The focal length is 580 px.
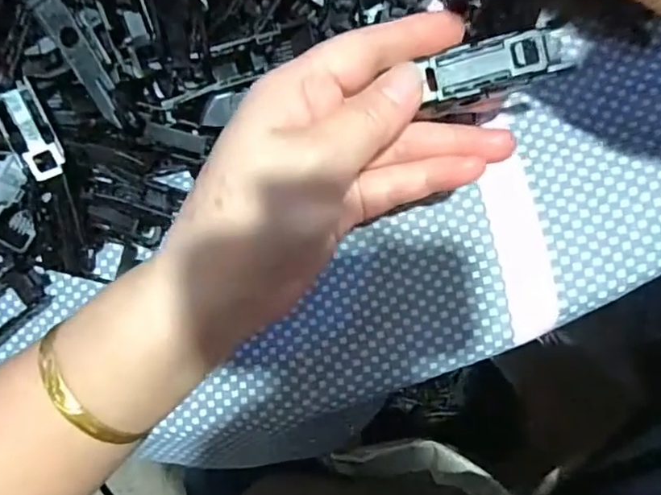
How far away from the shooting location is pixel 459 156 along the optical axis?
21.3cm

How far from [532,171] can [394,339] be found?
9.1cm

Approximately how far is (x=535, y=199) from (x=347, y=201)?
0.275 ft

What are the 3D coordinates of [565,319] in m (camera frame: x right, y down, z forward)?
(0.097, 0.031, 0.243)

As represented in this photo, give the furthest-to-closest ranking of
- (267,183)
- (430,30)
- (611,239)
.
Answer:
(611,239), (430,30), (267,183)

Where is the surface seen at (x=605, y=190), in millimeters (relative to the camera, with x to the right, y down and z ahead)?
(111, -22, 242)

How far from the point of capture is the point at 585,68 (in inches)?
9.91

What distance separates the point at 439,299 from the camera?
0.245 m

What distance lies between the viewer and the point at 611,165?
24.4 centimetres

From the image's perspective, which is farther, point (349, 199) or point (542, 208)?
point (542, 208)

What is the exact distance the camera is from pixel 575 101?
0.822ft

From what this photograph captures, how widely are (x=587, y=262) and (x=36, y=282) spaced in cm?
24.4

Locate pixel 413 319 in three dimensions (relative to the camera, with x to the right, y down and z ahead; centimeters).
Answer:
(3.5, 3.1, 24.4)

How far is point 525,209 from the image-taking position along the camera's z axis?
24.7 centimetres

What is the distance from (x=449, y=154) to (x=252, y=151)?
0.250 feet

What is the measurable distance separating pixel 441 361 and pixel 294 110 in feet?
0.397

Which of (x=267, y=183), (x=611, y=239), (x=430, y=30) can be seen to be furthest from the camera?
(x=611, y=239)

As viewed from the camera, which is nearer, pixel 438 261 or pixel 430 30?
pixel 430 30

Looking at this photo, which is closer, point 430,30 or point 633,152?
point 430,30

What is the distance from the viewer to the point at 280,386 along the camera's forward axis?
9.70 inches

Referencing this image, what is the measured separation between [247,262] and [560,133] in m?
0.151

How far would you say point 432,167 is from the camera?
0.700ft

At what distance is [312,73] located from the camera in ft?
0.639
